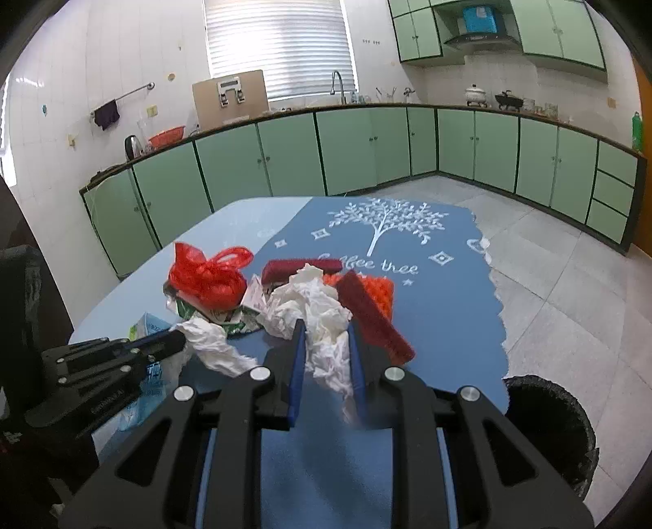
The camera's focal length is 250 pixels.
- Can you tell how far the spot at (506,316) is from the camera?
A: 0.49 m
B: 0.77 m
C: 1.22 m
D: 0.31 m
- B
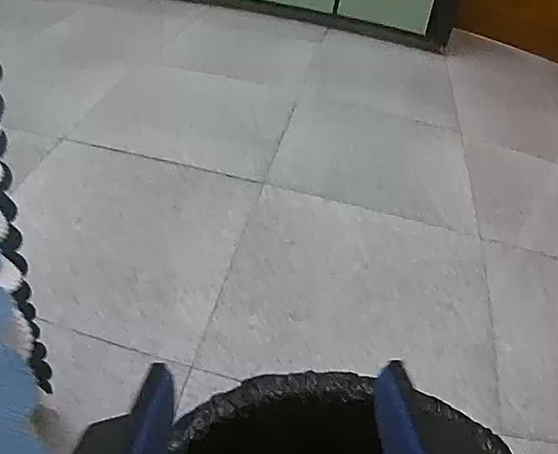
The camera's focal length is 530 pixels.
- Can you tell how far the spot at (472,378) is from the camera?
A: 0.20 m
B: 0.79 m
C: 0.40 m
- B
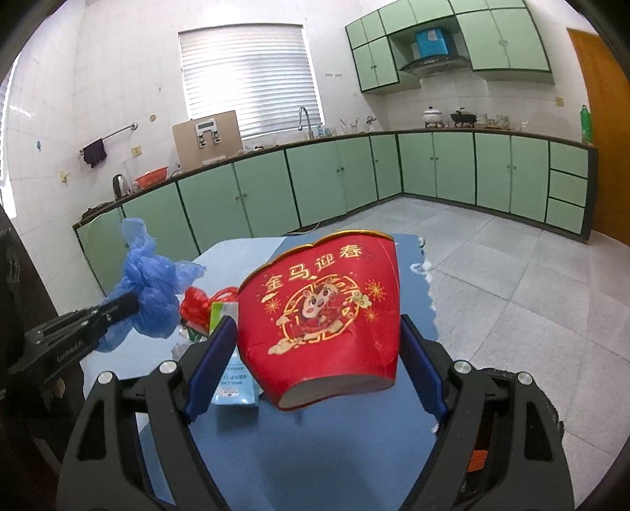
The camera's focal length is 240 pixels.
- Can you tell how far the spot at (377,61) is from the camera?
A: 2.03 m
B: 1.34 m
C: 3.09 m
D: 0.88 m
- A
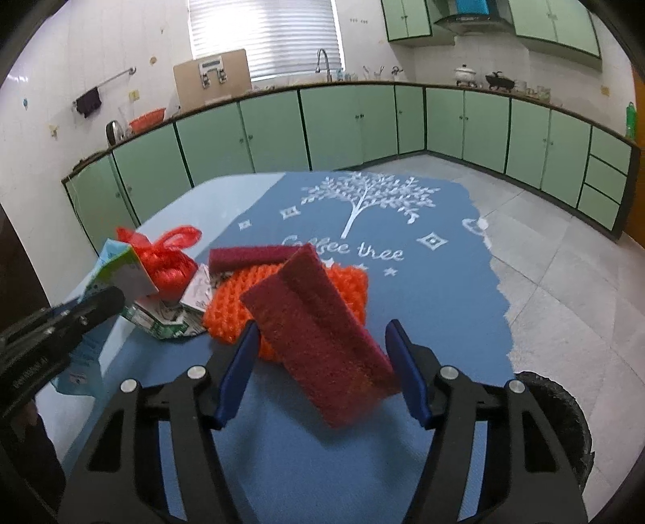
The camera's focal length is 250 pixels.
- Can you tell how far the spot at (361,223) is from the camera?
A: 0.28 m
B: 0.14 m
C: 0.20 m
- A
